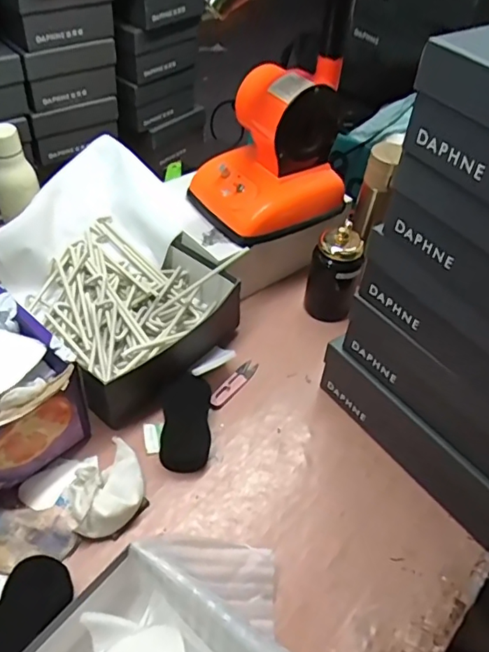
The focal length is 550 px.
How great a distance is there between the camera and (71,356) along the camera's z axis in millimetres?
610

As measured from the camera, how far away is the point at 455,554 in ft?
2.106

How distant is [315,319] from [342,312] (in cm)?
4.6

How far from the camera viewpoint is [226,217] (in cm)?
83.6

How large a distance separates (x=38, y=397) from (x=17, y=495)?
0.150m

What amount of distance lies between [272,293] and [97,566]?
50.1 centimetres

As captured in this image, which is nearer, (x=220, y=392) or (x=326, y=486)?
(x=326, y=486)

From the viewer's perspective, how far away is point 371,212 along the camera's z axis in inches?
34.01

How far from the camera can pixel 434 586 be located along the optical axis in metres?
0.608

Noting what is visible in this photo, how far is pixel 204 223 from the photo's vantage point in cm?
85.7

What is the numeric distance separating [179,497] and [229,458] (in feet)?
0.268

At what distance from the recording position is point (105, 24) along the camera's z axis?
88.9cm

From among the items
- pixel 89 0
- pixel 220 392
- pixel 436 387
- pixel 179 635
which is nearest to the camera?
pixel 179 635

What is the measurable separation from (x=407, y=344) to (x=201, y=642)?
0.368 m

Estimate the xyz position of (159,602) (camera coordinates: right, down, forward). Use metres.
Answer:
(-0.083, 0.271, 0.535)

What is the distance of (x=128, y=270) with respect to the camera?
2.758 ft

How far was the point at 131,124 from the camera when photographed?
1038 mm

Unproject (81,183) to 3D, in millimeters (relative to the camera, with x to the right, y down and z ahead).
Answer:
(-264, -231, 888)

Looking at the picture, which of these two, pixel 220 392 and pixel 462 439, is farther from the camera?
pixel 220 392

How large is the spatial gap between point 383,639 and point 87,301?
556 millimetres

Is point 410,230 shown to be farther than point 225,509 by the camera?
No

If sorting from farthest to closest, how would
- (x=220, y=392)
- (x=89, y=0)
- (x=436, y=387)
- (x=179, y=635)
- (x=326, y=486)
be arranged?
(x=89, y=0)
(x=220, y=392)
(x=326, y=486)
(x=436, y=387)
(x=179, y=635)

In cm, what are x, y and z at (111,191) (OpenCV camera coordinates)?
(-21.4, -21.8, 88.4)
